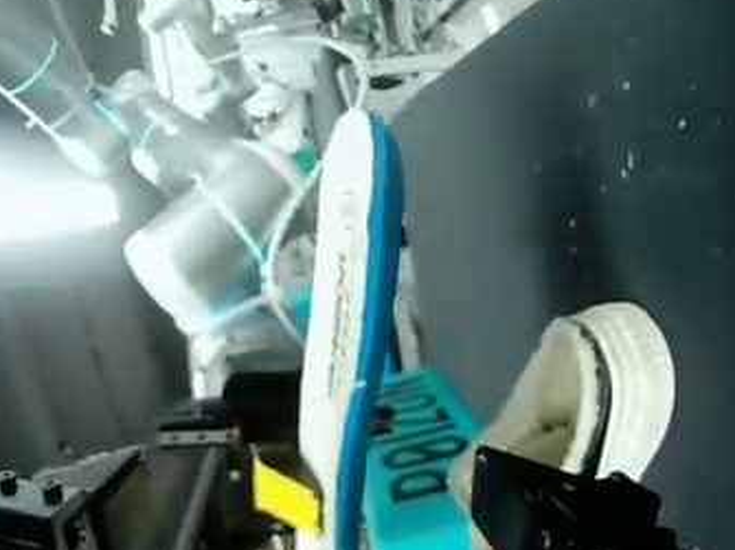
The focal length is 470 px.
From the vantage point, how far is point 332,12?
3234 millimetres

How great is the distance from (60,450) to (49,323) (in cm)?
104.2

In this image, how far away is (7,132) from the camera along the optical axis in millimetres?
2514

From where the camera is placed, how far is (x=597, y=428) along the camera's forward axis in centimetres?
19.3

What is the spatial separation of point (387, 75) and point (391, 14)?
190.7 centimetres

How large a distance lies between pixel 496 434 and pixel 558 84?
0.211 metres

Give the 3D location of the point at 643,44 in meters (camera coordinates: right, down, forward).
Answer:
(0.127, -0.103, 0.163)

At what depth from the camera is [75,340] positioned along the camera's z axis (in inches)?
135.42

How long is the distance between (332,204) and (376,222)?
0.050 m

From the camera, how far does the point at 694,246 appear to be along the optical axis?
0.167 meters

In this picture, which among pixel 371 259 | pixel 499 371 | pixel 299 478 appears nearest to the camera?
pixel 371 259

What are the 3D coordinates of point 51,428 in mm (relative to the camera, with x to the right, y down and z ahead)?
(-2391, 1174, 2814)

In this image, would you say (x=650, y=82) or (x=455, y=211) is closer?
(x=650, y=82)

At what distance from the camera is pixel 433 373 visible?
734 mm

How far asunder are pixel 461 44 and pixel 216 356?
204.8 centimetres

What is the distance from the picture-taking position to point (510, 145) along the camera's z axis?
1.087 feet

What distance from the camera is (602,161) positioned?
22.4 centimetres

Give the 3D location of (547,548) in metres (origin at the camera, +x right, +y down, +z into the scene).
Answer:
(0.034, 0.049, 0.069)

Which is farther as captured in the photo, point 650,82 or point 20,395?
point 20,395

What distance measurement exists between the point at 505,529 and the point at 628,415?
0.143m

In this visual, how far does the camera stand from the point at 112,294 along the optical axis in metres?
4.232

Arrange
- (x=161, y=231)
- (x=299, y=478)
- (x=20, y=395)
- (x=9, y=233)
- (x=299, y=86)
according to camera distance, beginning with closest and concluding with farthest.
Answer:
(x=299, y=478) → (x=161, y=231) → (x=9, y=233) → (x=20, y=395) → (x=299, y=86)

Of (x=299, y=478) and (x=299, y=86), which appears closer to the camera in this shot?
(x=299, y=478)
